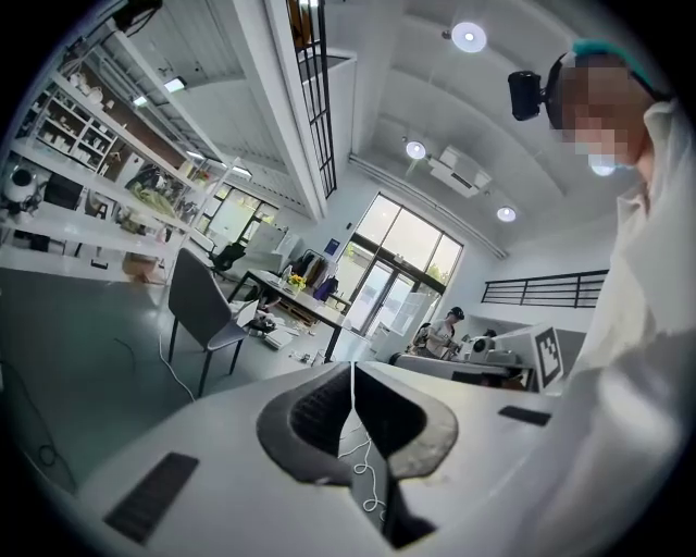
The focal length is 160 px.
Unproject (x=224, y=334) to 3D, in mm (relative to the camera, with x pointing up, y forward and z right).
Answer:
(-346, 860, -798)

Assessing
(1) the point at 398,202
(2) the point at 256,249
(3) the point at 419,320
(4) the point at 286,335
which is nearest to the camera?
(4) the point at 286,335

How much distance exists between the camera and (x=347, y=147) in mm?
4130

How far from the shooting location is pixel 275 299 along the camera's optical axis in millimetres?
2716

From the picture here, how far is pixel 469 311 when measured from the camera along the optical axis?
478.5 centimetres

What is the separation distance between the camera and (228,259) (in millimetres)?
3288

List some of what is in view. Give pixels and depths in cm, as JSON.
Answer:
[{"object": "chair", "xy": [201, 310], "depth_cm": 61.0}]

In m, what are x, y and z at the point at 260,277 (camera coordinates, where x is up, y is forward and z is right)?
(0.018, 1.430, -0.849)

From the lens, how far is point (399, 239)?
5249mm

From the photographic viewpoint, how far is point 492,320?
3.94 meters

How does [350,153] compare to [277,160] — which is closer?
[277,160]

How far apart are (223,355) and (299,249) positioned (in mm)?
3968

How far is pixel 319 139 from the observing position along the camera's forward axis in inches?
107.72

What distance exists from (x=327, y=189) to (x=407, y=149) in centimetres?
255.7

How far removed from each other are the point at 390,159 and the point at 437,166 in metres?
1.85

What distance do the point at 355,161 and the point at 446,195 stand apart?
10.719ft

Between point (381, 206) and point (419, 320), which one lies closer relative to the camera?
point (419, 320)

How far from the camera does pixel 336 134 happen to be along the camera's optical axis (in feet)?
10.15
